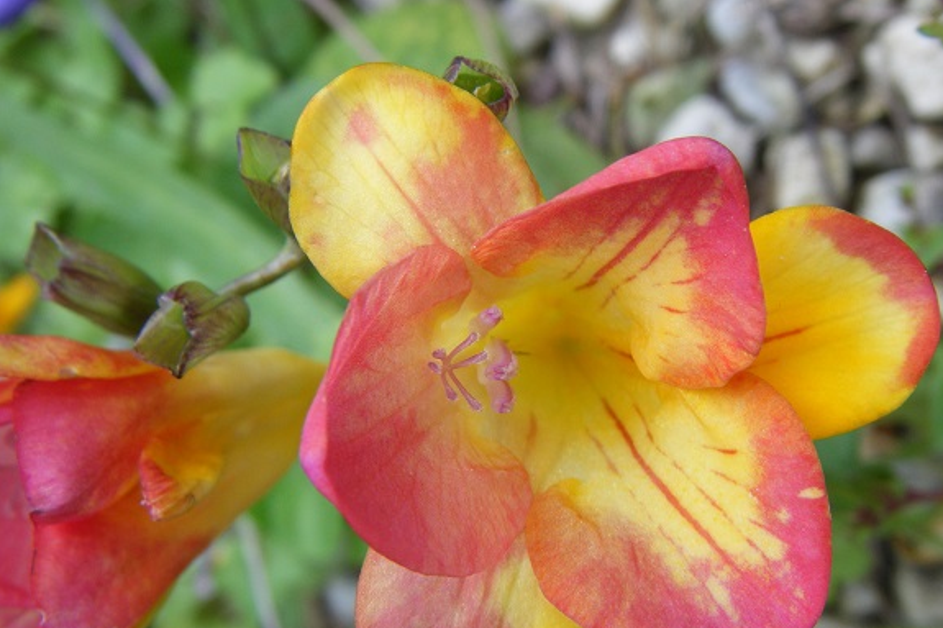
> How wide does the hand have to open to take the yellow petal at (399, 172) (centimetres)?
Roughly 1.9 centimetres
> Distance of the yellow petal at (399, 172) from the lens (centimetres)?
Roughly 14.1 centimetres
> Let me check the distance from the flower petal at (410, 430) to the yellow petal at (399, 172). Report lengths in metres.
Roughly 0.021 metres
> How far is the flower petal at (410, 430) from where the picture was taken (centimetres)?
Roughly 14.0 centimetres
